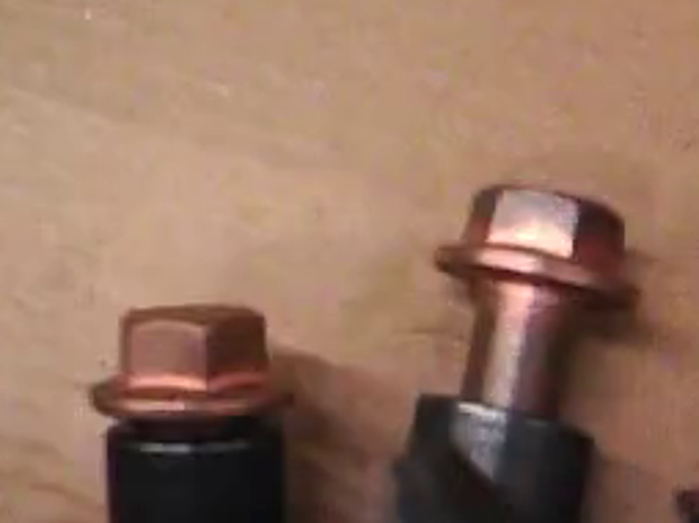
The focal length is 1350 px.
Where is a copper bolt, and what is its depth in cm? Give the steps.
Location: (538, 254)
Endpoints: (462, 387), (584, 200)
Span in the image = √((584 - 462)² + (387 - 200)²) = 223 px
Actual span ≈ 2.1 cm
Distance from the camera = focal length · actual span / span in the image = 1350 · 2.1 / 223 = 12.7 cm
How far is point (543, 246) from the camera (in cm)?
12.7
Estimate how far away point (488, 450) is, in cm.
12.4
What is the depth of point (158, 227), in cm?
15.0
